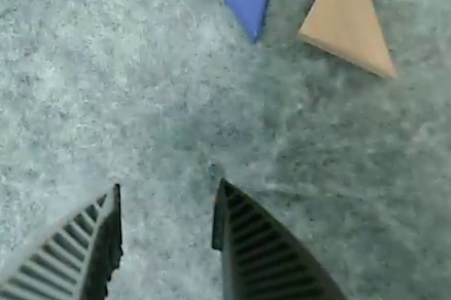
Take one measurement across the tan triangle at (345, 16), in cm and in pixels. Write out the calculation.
Real size ≈ 2.4 cm
Edges: (298, 32), (374, 7)
Size in pixels = √((374 - 298)² + (32 - 7)²) = 80 px
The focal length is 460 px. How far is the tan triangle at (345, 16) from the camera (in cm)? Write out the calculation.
Distance from the camera = focal length · real size / size in pixels = 460 · 2.4 / 80 = 13.8 cm
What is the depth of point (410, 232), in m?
0.147
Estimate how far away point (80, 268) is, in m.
0.095
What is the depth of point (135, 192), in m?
0.157
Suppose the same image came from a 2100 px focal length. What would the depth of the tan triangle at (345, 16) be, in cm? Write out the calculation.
Distance from the camera = focal length · real size / size in pixels = 2100 · 2.4 / 80 = 63.0 cm
